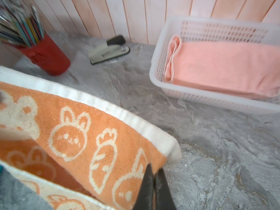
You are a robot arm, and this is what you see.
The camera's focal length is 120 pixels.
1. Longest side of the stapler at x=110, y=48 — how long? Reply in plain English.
That's around 5.4 inches.
